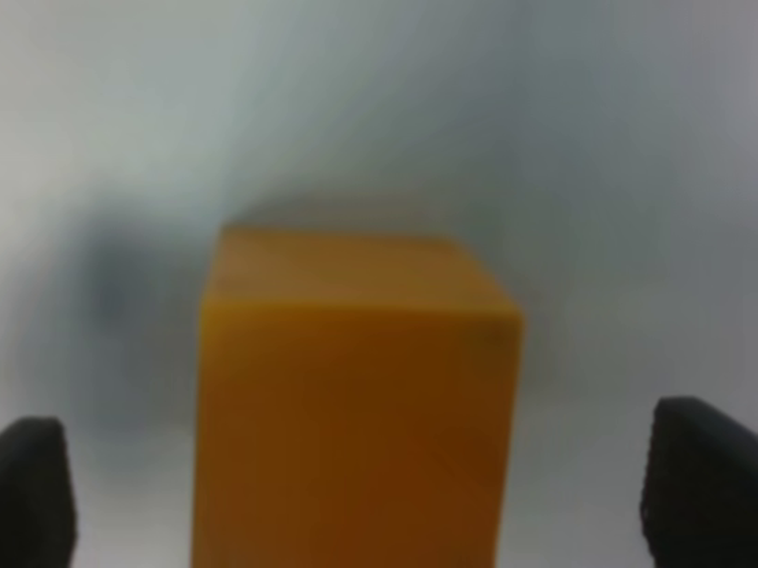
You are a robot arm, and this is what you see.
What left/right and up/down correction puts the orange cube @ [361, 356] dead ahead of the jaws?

Move 2 millimeters right and 20 millimeters up.

